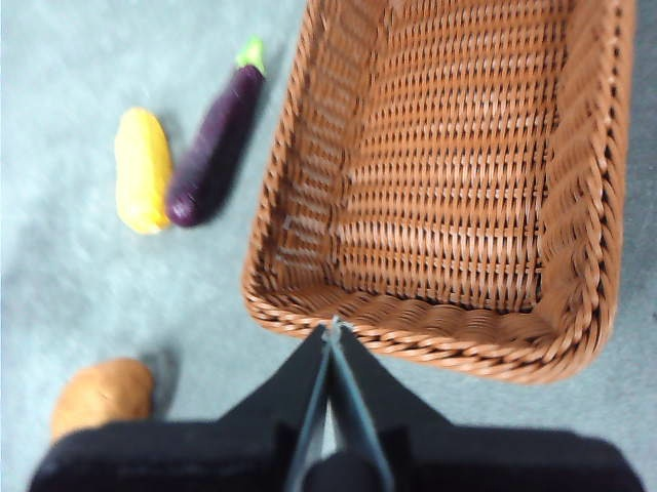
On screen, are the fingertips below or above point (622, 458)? above
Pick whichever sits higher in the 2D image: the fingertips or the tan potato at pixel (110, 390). the fingertips
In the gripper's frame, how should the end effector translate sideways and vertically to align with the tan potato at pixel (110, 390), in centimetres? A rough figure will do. left 16 centimetres, down 14 centimetres
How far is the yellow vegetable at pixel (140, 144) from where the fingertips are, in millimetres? 352 millimetres
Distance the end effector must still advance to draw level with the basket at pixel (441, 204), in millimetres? 164 millimetres
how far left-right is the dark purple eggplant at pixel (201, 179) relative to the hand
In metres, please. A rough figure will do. left 0.11 metres
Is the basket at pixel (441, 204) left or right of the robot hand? right
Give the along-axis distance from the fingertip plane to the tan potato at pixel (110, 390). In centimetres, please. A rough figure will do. 15 centimetres
